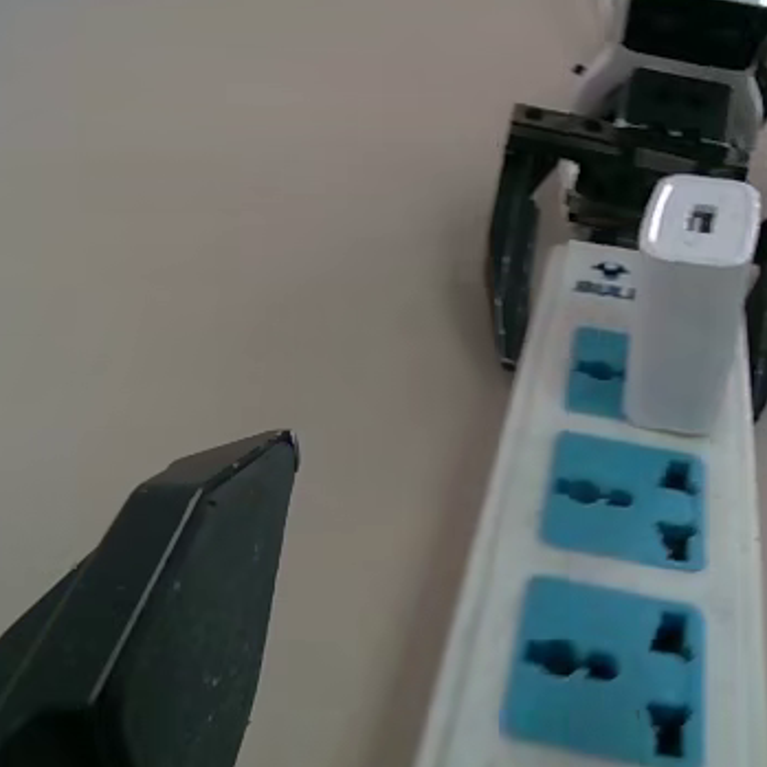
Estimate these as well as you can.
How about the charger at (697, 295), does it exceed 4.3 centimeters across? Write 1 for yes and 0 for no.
0

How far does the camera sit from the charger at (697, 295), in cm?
17.2

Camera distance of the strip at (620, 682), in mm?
146

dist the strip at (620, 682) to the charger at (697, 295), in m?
0.075

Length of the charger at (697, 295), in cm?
5.5

